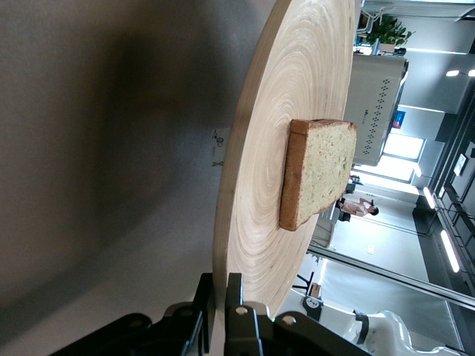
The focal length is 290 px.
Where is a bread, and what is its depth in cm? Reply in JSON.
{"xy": [320, 146], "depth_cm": 26.1}
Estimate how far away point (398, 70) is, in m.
0.610
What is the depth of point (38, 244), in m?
0.129
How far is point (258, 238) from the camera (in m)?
0.227
